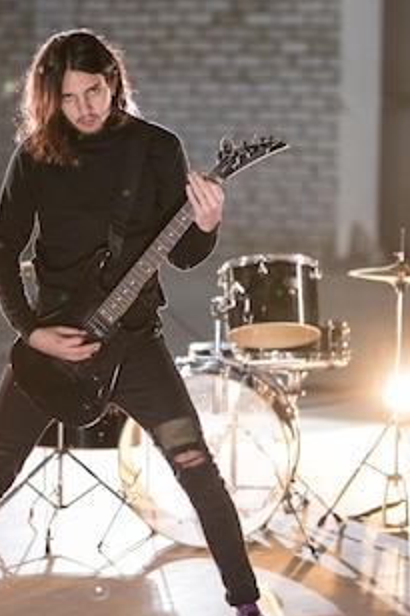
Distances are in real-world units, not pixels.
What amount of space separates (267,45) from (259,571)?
31.2ft

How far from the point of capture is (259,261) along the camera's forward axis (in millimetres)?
6744

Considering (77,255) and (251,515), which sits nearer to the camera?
(77,255)

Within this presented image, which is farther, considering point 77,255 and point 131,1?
point 131,1

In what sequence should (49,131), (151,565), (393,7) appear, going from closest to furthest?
(49,131)
(151,565)
(393,7)

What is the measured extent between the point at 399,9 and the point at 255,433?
9036mm

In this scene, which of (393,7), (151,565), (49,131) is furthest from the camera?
(393,7)

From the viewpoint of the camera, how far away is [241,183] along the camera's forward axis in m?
15.2

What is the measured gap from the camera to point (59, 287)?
17.3ft

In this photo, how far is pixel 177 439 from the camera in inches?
206

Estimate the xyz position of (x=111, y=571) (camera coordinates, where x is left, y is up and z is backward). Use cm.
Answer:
(31, -86, -620)

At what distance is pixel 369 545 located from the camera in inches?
258

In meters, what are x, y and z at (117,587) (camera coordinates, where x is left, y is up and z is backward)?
(0.28, -0.88, -6.01)

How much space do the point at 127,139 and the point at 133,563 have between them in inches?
66.8

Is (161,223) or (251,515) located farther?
(251,515)

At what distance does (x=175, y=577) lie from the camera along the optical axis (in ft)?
20.1

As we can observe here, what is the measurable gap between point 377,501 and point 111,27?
29.8 feet

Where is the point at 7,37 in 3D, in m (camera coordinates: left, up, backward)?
(1.67, 2.28, -15.83)

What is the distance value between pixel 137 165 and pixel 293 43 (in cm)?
1016

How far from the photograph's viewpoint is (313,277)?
682cm

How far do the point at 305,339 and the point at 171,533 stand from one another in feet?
2.76

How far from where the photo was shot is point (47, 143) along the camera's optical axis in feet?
17.2

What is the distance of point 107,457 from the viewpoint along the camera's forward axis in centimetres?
795
